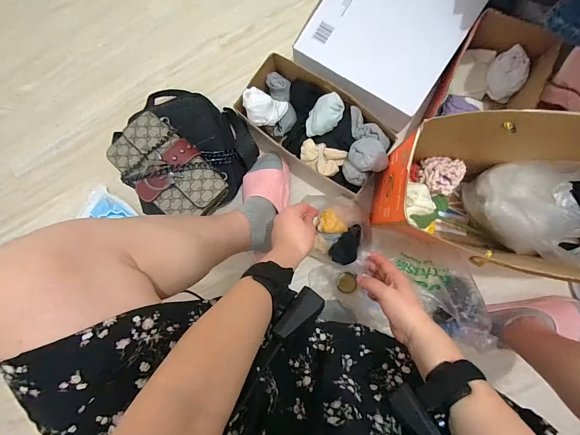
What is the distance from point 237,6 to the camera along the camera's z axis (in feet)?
2.324

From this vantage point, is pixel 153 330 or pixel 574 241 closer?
pixel 153 330

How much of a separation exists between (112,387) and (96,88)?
706 mm

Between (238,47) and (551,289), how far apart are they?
2.847ft

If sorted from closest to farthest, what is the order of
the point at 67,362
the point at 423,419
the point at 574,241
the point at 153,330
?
the point at 67,362 < the point at 153,330 < the point at 423,419 < the point at 574,241

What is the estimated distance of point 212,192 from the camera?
0.580 metres

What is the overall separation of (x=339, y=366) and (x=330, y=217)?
0.254 meters

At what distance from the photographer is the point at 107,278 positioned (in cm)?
28.3

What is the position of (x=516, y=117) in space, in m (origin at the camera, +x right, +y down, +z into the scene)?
(0.389, -0.172, 0.533)

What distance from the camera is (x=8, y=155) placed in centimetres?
75.6

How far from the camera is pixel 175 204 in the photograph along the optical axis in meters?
0.586

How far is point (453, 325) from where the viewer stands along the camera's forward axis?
1.812 ft

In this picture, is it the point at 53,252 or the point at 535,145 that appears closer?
the point at 53,252

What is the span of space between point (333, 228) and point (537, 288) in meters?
0.516

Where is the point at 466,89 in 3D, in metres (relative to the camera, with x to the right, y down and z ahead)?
(0.349, -0.253, 0.611)

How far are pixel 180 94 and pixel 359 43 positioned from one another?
14.98 inches

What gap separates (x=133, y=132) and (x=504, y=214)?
648 millimetres

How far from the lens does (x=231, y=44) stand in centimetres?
69.6

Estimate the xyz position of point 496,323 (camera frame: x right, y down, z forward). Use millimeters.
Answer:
(395, 203, 593)

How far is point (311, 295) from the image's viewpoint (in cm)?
36.7

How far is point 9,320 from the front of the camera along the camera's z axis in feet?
0.771

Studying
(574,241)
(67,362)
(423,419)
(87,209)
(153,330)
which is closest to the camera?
(67,362)

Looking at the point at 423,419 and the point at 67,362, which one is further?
the point at 423,419
